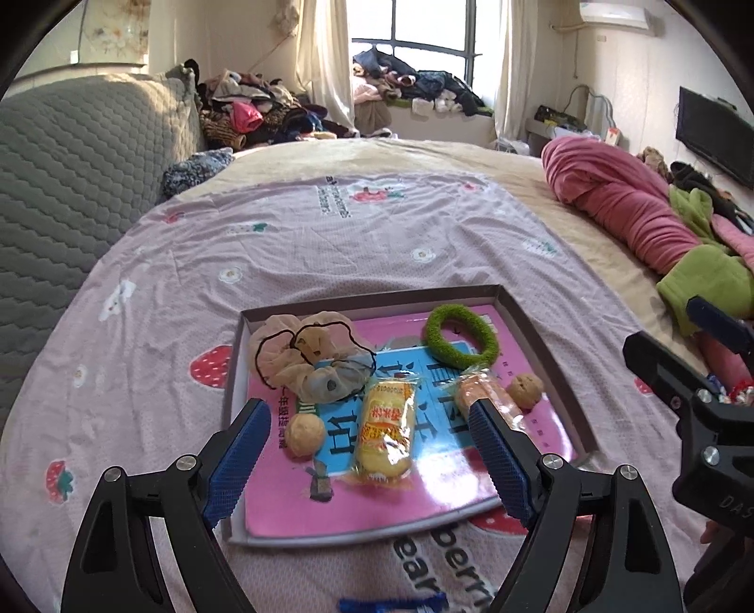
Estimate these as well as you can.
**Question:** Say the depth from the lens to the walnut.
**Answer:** 0.203 m

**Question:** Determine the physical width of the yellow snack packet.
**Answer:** 0.040 m

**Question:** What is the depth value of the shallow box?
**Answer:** 0.270 m

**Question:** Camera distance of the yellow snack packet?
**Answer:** 0.204 m

